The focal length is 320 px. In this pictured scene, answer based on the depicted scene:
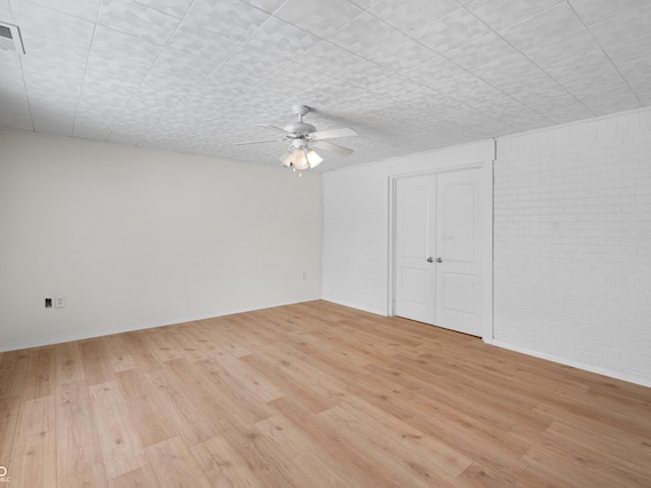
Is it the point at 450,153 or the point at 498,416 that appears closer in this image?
the point at 498,416

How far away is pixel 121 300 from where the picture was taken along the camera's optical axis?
178 inches

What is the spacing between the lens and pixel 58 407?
2.65 meters

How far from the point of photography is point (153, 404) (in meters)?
2.67

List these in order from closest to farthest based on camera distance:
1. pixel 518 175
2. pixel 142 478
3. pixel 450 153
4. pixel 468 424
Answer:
pixel 142 478
pixel 468 424
pixel 518 175
pixel 450 153

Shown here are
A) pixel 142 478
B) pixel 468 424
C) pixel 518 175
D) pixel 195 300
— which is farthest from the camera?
pixel 195 300

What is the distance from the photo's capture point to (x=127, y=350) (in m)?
3.87

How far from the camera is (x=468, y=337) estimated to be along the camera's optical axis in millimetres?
4153

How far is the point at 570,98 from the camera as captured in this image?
2.67 m

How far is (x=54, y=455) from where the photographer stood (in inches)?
82.1

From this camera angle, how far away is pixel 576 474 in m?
1.80

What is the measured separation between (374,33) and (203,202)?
3.96 metres

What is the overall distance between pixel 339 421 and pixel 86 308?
12.2 ft

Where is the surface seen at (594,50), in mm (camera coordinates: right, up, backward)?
(1698, 1219, -1958)

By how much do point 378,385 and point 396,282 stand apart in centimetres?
254

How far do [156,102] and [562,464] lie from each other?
13.4 feet

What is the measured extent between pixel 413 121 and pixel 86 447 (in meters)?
3.77

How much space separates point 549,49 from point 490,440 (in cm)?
257

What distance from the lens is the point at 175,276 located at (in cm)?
493

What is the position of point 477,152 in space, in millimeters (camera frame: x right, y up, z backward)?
(1930, 1156, -3998)

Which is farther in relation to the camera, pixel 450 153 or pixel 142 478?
pixel 450 153

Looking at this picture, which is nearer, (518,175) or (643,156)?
(643,156)

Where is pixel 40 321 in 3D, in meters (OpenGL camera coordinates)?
(-3.38, -0.93, -4.03)
